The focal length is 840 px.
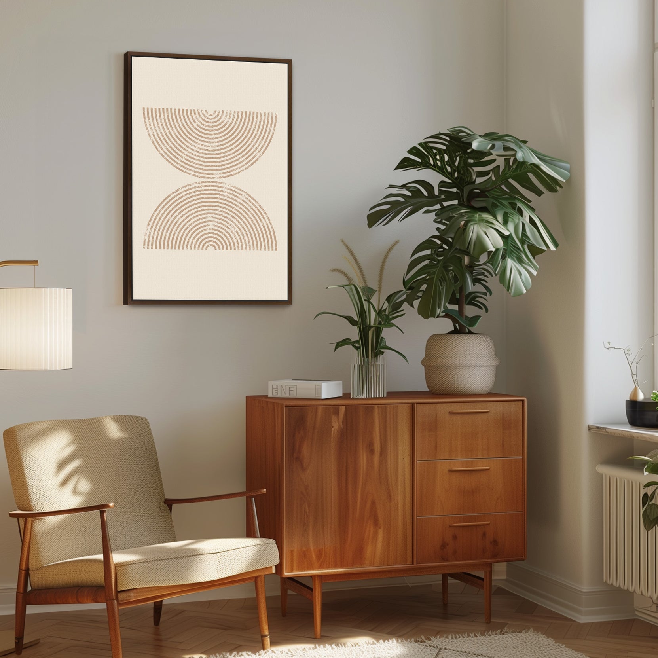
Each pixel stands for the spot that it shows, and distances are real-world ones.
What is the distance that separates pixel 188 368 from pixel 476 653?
5.75 feet

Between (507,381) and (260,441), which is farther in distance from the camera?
(507,381)

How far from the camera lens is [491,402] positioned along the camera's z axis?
3.57 meters

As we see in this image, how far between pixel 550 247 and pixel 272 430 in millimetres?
1393

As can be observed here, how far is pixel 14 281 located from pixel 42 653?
1.56 metres

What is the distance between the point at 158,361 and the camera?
3.87m

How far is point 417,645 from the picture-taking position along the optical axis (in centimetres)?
326

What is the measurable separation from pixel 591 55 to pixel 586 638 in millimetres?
2426

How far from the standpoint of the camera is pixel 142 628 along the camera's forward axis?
349 centimetres

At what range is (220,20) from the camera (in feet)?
12.9

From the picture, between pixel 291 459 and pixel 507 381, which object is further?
pixel 507 381

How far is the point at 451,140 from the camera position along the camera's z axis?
3702mm

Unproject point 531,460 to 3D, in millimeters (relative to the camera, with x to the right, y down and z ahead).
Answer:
(967, 627, 4046)

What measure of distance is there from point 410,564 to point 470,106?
226 cm

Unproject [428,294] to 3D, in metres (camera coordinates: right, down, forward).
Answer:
(0.42, -0.14, 3.53)

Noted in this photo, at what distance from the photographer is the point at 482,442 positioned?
3.54 metres

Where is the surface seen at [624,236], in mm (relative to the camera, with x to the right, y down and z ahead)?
(1280, -399, 3679)

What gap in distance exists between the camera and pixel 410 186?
403 centimetres

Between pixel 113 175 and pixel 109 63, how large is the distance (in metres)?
0.51

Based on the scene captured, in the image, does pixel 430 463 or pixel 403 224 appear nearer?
pixel 430 463

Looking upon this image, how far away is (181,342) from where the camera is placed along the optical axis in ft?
12.8
